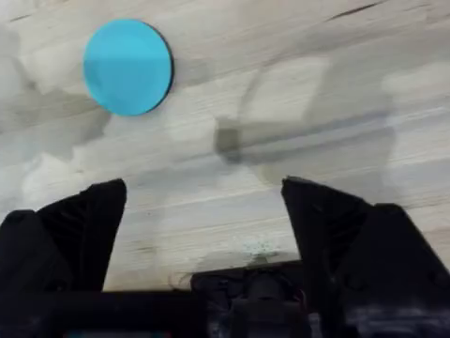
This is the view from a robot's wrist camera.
Input: Can I get the width of the pale blue plate seen at (127, 60)?
[a] 11.5 cm
[b] 8.0 cm
Output: a
Input: Depth of the pale blue plate seen at (127, 60) from the viewer?
[a] 41.9 cm
[b] 60.4 cm
Output: a
